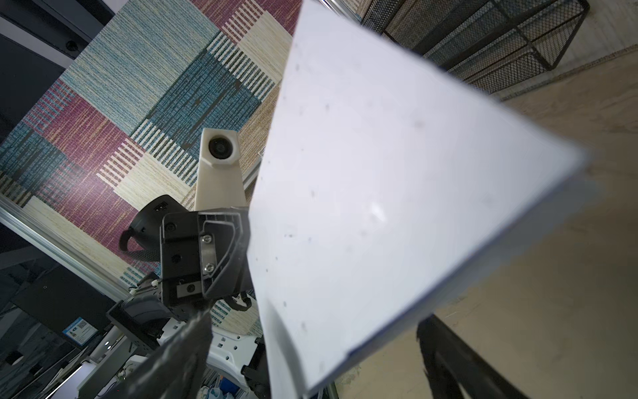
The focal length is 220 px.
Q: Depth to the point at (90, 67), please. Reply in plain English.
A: About 61.3cm from the camera.
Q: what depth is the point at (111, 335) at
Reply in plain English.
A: The depth is 65.4cm.
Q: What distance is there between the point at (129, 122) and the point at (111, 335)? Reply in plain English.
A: About 58.0cm.
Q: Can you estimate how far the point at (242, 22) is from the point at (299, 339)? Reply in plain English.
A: Close to 82.9cm.
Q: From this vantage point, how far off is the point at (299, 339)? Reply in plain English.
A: It's 8.0cm away.
